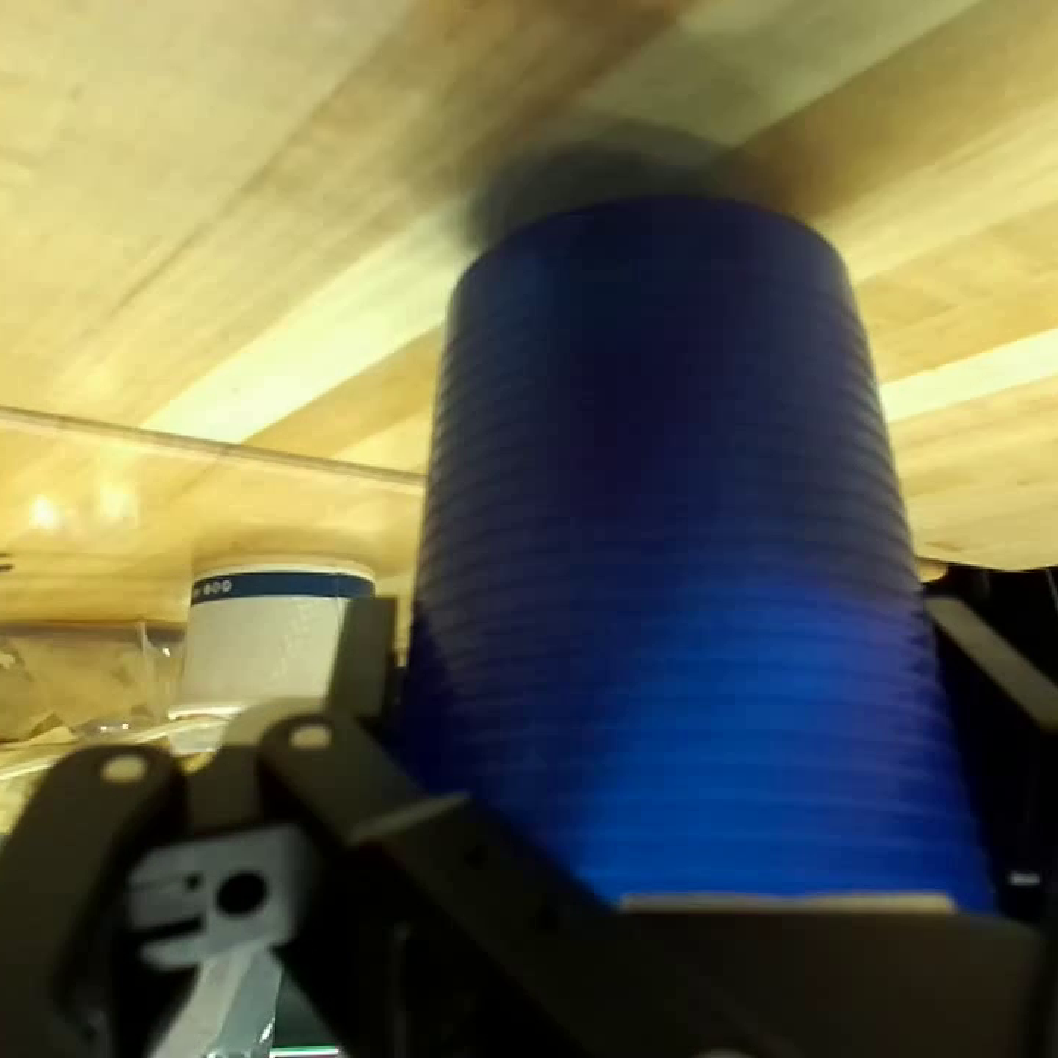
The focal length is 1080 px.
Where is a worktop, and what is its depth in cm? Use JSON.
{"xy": [25, 191], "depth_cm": 16.2}
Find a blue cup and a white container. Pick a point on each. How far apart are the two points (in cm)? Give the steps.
Blue cup: at (664, 485), depth ~ 13.4 cm
White container: at (268, 642), depth ~ 42.8 cm
Offset in the image plane ~ 11.2 cm
Depth offset = 42.8 - 13.4 = 29.4 cm
Straight-line distance = sqrt(offset in the image plane**2 + depth offset**2) = sqrt(11.2**2 + 29.4**2) = 31.5 cm
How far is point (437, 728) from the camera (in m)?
0.132
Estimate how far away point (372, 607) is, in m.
0.153
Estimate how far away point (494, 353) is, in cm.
15.7
